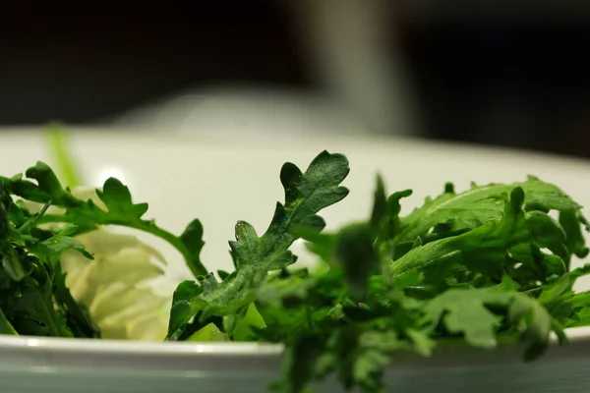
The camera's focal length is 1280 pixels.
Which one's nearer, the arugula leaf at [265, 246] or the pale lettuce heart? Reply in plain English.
Going with the arugula leaf.
